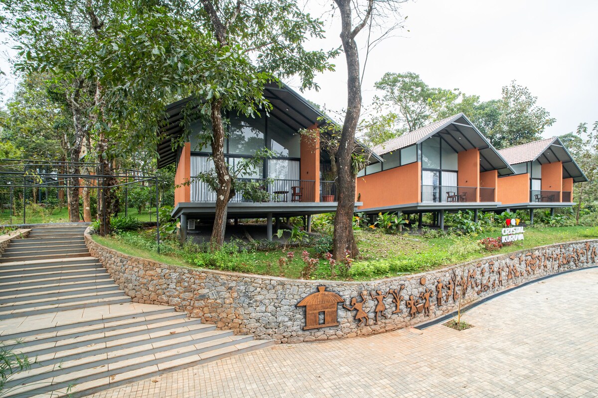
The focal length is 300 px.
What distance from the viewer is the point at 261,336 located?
23.4ft

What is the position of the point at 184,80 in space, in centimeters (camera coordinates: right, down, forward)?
(-273, -282, 703)

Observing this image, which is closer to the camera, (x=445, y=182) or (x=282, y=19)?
(x=282, y=19)

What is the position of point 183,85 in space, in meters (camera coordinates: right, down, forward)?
(-2.92, -2.85, 7.45)

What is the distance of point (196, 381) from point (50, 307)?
14.6 feet

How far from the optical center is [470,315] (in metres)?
9.18

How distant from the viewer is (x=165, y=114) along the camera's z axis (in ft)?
29.4

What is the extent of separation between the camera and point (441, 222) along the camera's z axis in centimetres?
1623

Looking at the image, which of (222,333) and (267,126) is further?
(267,126)

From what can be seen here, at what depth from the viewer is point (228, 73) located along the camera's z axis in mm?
7359

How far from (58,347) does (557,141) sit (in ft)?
90.6

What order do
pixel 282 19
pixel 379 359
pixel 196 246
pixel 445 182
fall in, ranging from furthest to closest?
pixel 445 182 → pixel 282 19 → pixel 196 246 → pixel 379 359

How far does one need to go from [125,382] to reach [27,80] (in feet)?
60.3

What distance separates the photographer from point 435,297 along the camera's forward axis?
29.3ft

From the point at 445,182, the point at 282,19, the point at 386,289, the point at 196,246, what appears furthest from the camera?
the point at 445,182

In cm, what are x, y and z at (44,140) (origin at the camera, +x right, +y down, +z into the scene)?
(-1821, -419, 2117)

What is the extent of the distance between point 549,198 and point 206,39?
84.2 ft

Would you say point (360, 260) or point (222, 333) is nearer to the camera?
point (222, 333)

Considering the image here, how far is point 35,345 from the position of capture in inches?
226

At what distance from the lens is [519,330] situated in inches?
310

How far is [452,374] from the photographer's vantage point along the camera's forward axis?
578cm

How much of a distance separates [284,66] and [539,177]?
72.3 ft

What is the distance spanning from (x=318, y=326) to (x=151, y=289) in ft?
14.6
